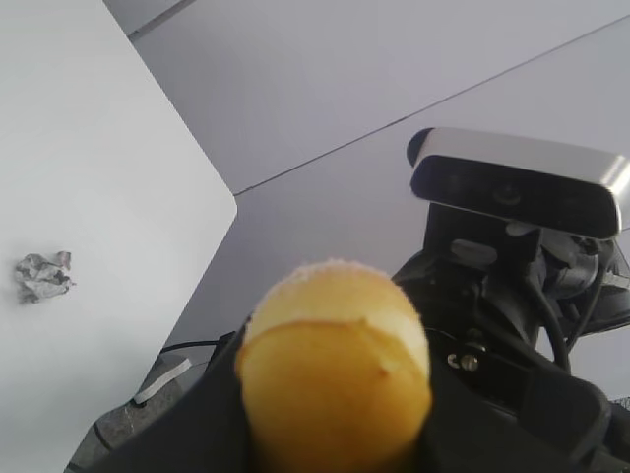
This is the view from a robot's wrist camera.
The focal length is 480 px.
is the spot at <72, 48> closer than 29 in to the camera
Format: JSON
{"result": true}
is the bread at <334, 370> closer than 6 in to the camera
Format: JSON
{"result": true}
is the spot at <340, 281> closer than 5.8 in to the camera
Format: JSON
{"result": true}
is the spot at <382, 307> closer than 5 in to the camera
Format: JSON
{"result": true}
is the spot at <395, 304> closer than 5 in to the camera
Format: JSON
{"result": true}
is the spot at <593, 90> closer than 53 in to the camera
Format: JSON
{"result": true}
